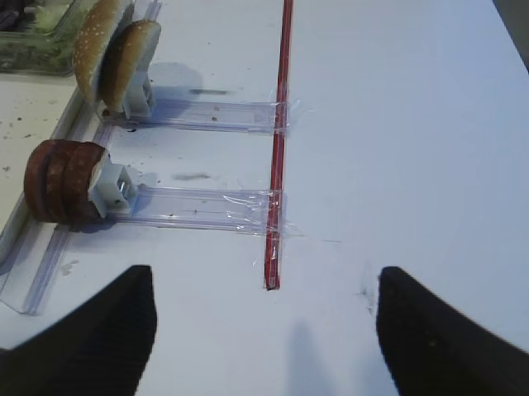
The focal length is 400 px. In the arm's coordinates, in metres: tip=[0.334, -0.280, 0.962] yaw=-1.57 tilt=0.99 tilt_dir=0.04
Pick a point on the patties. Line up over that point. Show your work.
Patties: pixel (61, 181)
Where the gripper would land: (282, 388)
Error right in the picture ~ -0.147 m
Error up in the picture ~ 0.122 m
Picture right, in the arm's axes = (cos(yaw), sin(yaw)) = (cos(-1.57), sin(-1.57)) = (0.001, -1.000)
Picture up, in the arm's axes = (-sin(yaw), cos(yaw)) = (1.000, 0.001)
Move = error right * picture right + error up * picture up = -0.147 * (0.001, -1.000) + 0.122 * (1.000, 0.001) = (0.122, 0.147) m
Target = tip + move = (0.334, -0.280) + (0.122, 0.147) = (0.456, -0.133) m
Distance to move = sqrt(0.122**2 + 0.147**2) = 0.191 m
Lined up before the move (within 0.02 m)? 0.191 >= 0.02, so no
